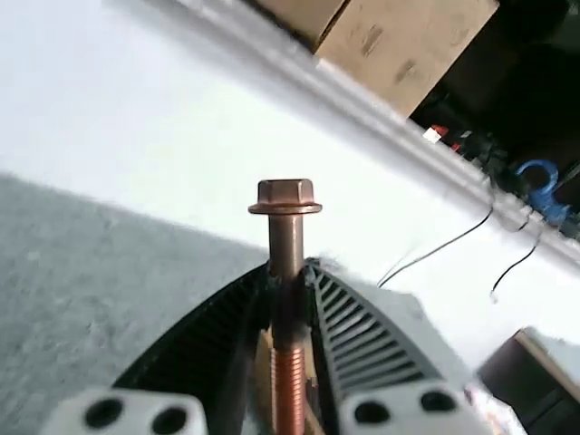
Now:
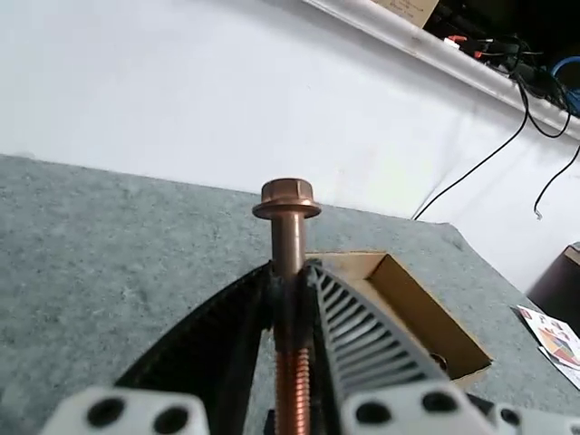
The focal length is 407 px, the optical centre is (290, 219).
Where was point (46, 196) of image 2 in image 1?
[28, 217]
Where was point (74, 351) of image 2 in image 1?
[32, 381]
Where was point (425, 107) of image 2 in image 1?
[401, 185]
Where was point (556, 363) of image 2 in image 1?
out of view
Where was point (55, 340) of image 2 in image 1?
[15, 368]
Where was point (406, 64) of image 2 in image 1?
[389, 145]
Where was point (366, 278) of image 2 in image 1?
hidden
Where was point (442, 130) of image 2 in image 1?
[414, 208]
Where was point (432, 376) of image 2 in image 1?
on the gripper
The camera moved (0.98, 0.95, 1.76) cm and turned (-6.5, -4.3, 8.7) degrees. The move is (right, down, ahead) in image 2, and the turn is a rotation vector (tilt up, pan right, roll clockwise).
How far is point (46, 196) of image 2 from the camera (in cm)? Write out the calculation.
Same point in image 1: (28, 217)
Lens distortion: small
With the camera's turn undone = (28, 217) rotated by (6.5, 4.3, -8.7) degrees = (68, 208)
Shift in x = 68 − 46 = 22 px
Pixels from centre = 68 − 290 = -222 px
Depth = (focal length × move right − pixels from centre × move ahead) ÷ shift = (407 × 0.98 − (-222) × 1.76) ÷ 22 = (398.86 − (-390.72)) ÷ 22 = 789.58 ÷ 22 = 35.9 cm
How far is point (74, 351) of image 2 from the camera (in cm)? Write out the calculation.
Same point in image 1: (32, 381)
Lens distortion: small
With the camera's turn undone = (32, 381) rotated by (6.5, 4.3, -8.7) degrees = (104, 356)
Shift in x = 104 − 74 = 30 px
Pixels from centre = 104 − 290 = -186 px
Depth = (focal length × move right − pixels from centre × move ahead) ÷ shift = (407 × 0.98 − (-186) × 1.76) ÷ 30 = (398.86 − (-327.36)) ÷ 30 = 726.22 ÷ 30 = 24.2 cm
